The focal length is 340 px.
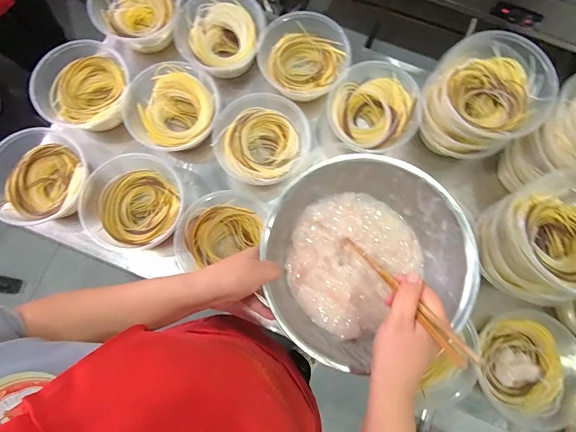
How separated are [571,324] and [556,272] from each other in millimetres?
195

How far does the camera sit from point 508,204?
1.611ft

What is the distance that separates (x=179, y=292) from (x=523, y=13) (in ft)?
3.881

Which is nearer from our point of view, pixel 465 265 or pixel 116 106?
pixel 465 265

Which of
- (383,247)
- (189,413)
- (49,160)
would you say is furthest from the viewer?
(49,160)

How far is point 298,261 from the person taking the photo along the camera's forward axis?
19.78 inches

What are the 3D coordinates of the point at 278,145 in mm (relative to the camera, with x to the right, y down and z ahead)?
(-17, -133, 638)

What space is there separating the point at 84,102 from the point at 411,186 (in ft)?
2.018

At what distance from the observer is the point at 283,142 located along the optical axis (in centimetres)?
62.7

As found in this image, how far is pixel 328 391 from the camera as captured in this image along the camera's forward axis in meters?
1.158

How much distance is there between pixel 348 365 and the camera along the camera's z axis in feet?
1.324

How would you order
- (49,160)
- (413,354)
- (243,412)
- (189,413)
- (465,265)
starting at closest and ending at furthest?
(189,413)
(243,412)
(413,354)
(465,265)
(49,160)

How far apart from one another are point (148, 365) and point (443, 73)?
583 mm

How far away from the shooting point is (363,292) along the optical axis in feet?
1.613

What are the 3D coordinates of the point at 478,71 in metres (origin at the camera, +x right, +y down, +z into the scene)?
(0.305, -0.231, 0.538)

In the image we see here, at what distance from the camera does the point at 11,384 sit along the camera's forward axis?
216mm

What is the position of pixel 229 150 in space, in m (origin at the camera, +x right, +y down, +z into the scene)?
(-0.104, -0.116, 0.600)

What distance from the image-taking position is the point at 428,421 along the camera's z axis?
1280 mm

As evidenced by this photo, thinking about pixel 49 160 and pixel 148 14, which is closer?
pixel 49 160

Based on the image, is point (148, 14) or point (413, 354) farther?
point (148, 14)

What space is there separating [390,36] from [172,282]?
1.703 m

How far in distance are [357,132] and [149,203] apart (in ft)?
1.337

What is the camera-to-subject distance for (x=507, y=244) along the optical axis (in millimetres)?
480
